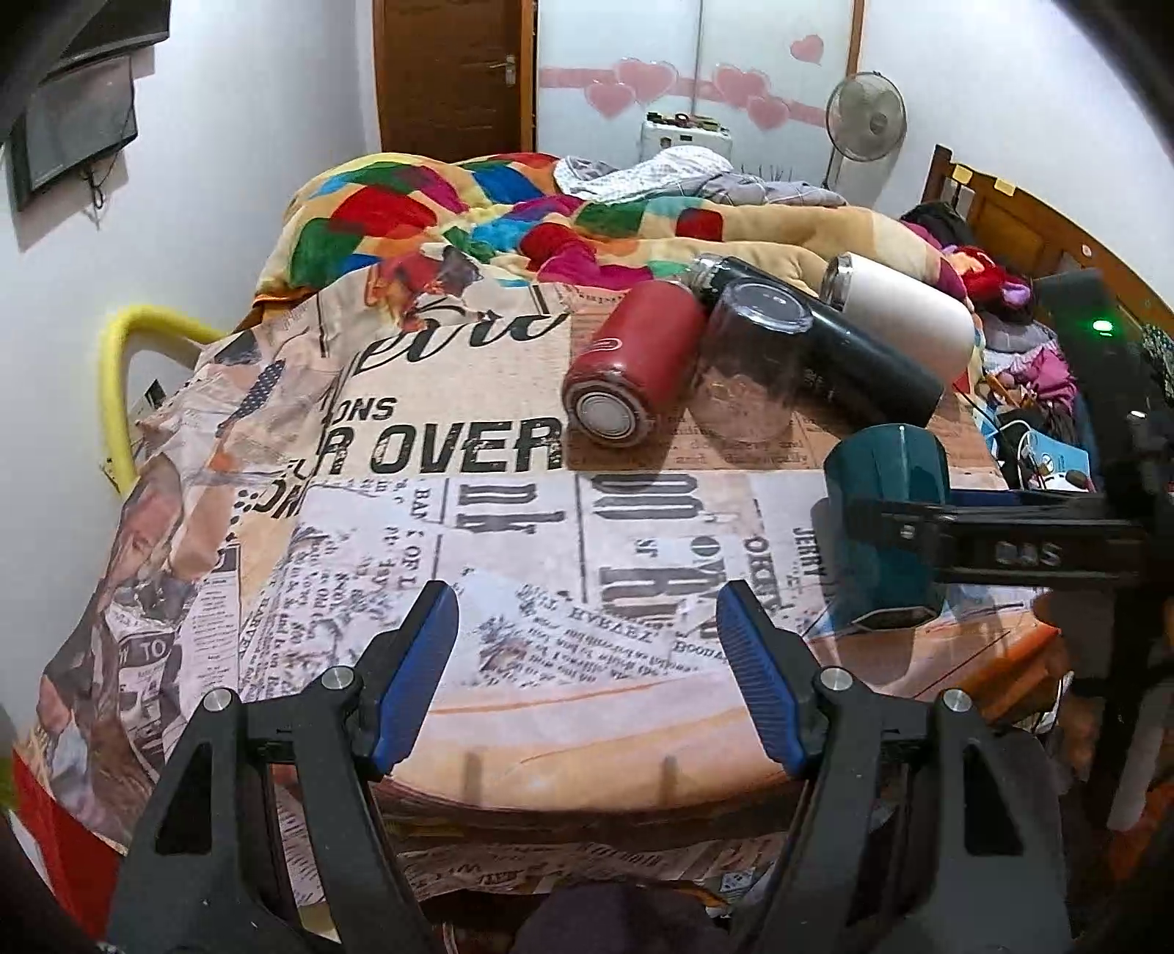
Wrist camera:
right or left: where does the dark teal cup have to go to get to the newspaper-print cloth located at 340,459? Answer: left
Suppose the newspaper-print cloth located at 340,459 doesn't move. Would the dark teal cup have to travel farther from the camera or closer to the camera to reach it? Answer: farther
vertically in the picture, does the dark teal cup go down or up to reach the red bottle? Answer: up
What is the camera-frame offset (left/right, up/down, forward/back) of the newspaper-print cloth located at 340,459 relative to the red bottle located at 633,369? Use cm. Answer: left by 18.3, then down by 4.3, then forward by 3.9
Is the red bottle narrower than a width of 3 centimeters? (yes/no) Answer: no
